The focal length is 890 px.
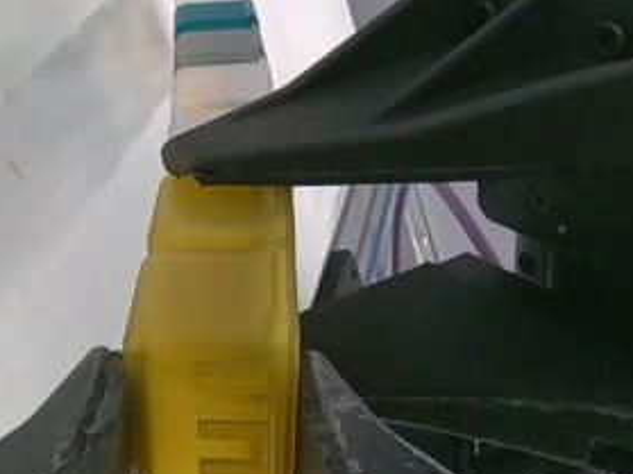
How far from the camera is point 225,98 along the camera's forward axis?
0.201m

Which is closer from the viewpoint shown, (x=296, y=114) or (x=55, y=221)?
(x=296, y=114)

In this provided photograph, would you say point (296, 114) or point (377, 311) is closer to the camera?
point (296, 114)

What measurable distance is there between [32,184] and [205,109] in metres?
0.069

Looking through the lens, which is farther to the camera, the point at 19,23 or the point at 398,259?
the point at 398,259

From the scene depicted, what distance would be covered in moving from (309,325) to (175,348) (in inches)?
2.83

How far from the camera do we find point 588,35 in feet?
0.548

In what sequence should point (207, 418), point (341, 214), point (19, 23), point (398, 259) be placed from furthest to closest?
point (398, 259)
point (341, 214)
point (19, 23)
point (207, 418)

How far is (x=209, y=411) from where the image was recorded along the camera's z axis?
0.403ft

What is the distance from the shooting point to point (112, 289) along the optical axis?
0.270 meters

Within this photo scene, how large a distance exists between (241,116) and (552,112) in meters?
0.054

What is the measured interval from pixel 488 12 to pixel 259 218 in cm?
7.2

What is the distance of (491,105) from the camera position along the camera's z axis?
145mm

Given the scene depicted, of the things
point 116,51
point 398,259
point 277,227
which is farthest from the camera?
point 398,259

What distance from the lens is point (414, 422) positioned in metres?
0.168

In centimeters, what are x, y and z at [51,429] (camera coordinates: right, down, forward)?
(-3.1, 2.2, 10.0)

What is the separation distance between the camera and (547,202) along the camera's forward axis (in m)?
0.198

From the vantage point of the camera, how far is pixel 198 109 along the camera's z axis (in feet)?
0.642

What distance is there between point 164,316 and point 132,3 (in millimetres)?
211

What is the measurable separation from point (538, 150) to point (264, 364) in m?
0.057

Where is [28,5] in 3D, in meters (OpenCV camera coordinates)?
(-0.082, -0.066, 0.248)

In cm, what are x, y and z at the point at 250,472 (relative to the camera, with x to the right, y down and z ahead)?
(-1.0, 3.4, 12.7)

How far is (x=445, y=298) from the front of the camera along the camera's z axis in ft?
0.643
